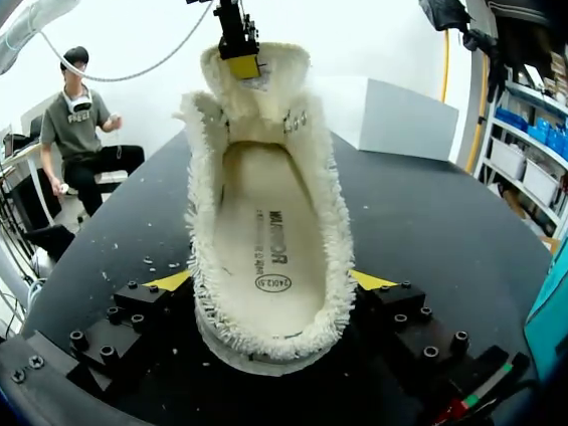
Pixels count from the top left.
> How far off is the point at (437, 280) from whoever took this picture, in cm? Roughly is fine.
13
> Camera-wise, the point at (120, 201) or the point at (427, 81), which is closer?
point at (120, 201)
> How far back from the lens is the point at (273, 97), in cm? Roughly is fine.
16
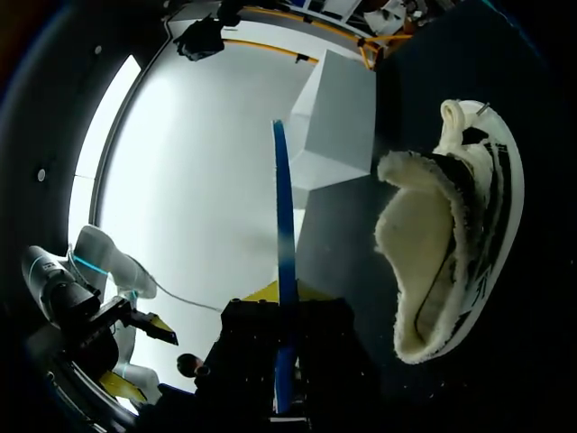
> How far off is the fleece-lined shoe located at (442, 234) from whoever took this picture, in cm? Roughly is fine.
13
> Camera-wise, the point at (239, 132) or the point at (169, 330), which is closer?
point at (169, 330)
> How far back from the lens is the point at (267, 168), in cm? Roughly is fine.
149
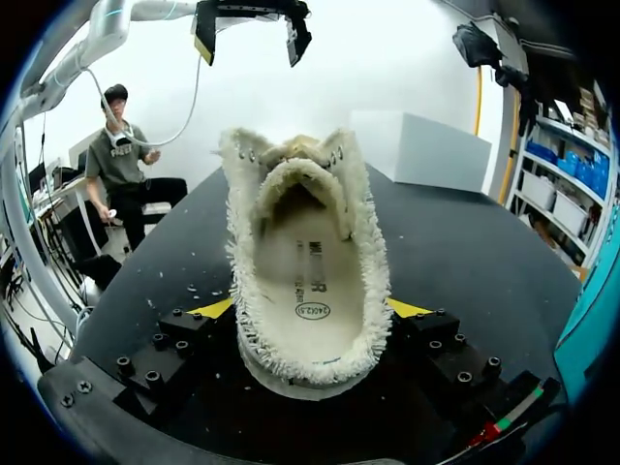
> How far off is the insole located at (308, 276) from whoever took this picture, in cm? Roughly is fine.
12
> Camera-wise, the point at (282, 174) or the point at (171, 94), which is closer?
point at (282, 174)
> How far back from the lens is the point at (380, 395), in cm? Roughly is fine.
7
